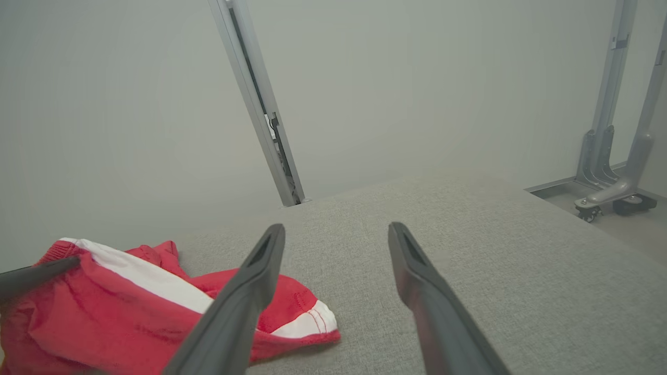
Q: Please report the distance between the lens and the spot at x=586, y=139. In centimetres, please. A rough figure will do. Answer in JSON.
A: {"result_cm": 79}
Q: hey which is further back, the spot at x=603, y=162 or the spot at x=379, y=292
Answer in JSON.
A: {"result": "spot at x=603, y=162"}
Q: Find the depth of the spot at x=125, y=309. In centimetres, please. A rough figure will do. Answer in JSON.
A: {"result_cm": 23}
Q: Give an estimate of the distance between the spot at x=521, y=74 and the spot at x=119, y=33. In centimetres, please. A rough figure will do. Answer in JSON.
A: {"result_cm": 98}
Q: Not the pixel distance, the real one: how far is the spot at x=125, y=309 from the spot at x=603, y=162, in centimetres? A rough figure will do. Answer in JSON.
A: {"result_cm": 126}
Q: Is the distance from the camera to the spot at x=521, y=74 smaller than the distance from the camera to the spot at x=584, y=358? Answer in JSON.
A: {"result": false}
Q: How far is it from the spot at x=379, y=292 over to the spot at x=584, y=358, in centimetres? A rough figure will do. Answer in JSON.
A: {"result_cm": 14}
